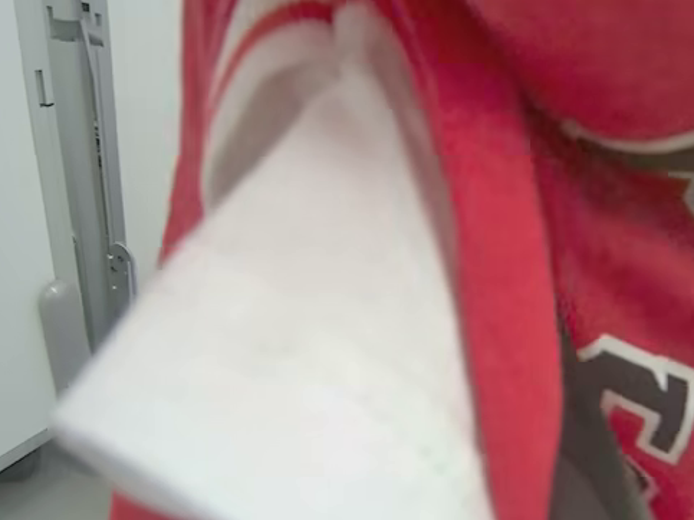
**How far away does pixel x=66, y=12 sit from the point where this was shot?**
That's 726 millimeters.

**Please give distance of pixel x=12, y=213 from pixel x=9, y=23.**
Around 172 millimeters, point to point.

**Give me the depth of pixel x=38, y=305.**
About 773 millimeters from the camera.

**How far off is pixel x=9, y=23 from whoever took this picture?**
Roughly 662 millimeters from the viewpoint.

